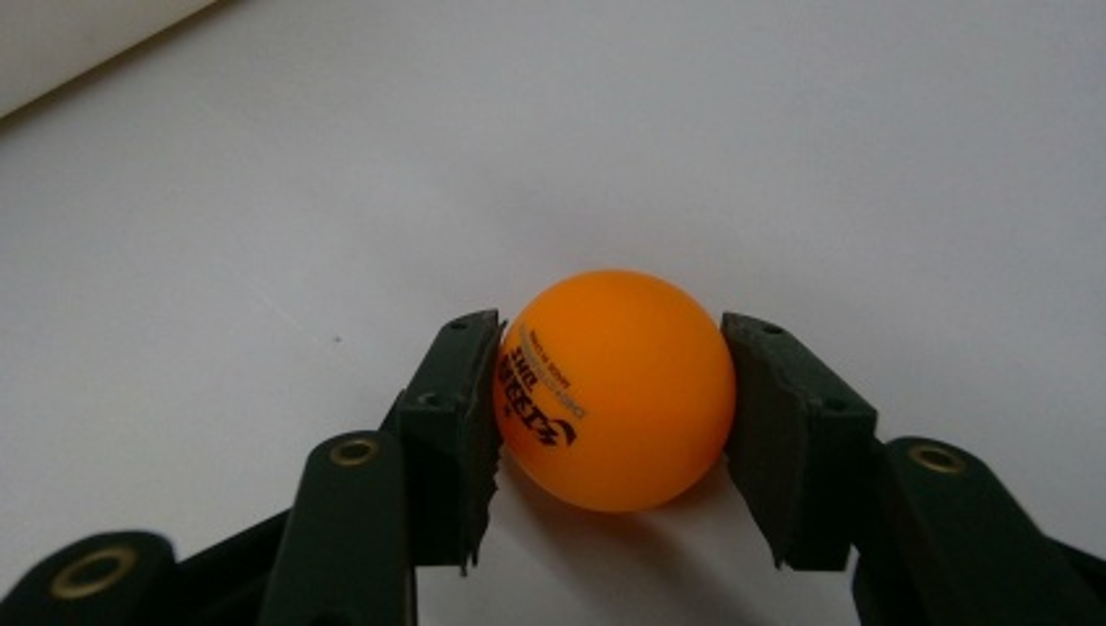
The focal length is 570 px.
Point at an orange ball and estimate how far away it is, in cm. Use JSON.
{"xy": [614, 389], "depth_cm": 6.7}
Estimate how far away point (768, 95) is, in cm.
16.0
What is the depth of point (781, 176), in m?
0.144
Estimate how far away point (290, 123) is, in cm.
16.5
